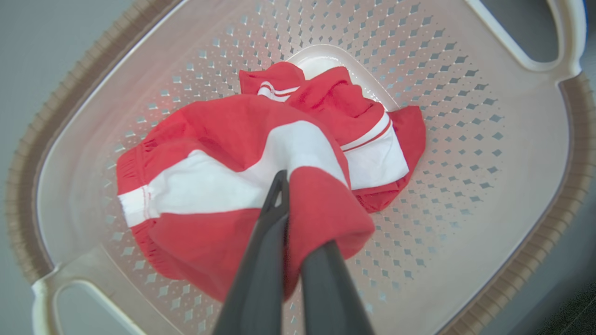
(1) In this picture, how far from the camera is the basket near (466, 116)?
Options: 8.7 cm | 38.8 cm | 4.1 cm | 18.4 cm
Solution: 18.4 cm
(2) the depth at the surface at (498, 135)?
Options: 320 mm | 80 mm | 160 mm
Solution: 160 mm
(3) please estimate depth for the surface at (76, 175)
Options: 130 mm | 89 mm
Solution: 130 mm
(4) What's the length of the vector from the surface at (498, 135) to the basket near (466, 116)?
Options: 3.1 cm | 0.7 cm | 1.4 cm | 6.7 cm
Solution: 3.1 cm
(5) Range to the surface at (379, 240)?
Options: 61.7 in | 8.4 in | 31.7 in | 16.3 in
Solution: 8.4 in
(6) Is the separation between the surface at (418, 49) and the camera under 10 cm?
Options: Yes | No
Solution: No
